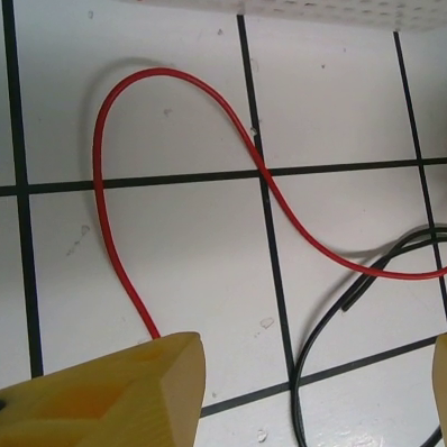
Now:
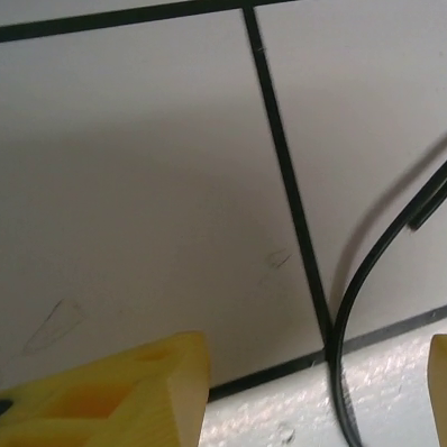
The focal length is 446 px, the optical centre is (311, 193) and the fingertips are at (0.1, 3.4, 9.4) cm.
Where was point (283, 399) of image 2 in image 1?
[259, 413]
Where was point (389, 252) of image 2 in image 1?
[329, 323]
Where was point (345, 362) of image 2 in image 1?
[300, 390]
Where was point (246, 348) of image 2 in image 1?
[239, 379]
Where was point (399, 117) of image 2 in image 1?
[339, 244]
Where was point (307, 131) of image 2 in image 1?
[289, 247]
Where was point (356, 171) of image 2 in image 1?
[314, 273]
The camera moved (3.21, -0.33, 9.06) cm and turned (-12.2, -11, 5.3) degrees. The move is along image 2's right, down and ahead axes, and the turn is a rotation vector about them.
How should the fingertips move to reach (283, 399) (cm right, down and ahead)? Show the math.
Match in image 1: (259, 413)
Lens distortion: small
With the camera's turn undone = (259, 413) rotated by (12.2, 11, -5.3) degrees = (361, 304)
Disparity in y = 304 - 399 = -95 px
Pixels from centre = 304 - 193 = 111 px
Depth = (focal length × move down - pixels from centre × move ahead) / disparity = (446 × (-0.33) - 111 × 9.06) / (-95) = (-147.18 - 1005.66) / (-95) = -1152.84 / (-95) = 12.1 cm
Right of the camera = (x - centre x) × depth / focal length = (283 - 311) × 12.1 / 446 = -0.8 cm
Down from the camera = (y - centre y) × depth / focal length = (399 - 193) × 12.1 / 446 = 5.6 cm
Offset = (right, down, depth) - fingertips = (-0.8, 5.6, 12.1) - (0.1, 3.4, 9.4) = (-0.9, 2.2, 2.7) cm
Would the fingertips close on that exact spot? no
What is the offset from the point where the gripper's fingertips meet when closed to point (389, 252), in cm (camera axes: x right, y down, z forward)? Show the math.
Match in image 1: (329, 323)
Lens distortion: small
With the camera's turn undone = (329, 323) rotated by (12.2, 11, -5.3) degrees = (422, 221)
Disparity in x = 422 - 389 = 33 px
Pixels from centre = 422 - 311 = 111 px
Depth = (focal length × move right - pixels from centre × move ahead) / disparity = (446 × 3.21 - 111 × 9.06) / 33 = (1431.66 - 1005.66) / 33 = 426 / 33 = 12.9 cm
Right of the camera = (x - centre x) × depth / focal length = (389 - 311) × 12.9 / 446 = 2.3 cm
Down from the camera = (y - centre y) × depth / focal length = (252 - 193) × 12.9 / 446 = 1.7 cm
Offset = (right, down, depth) - fingertips = (2.3, 1.7, 12.9) - (0.1, 3.4, 9.4) = (2.2, -1.7, 3.5) cm
Would the fingertips close on that exact spot? no
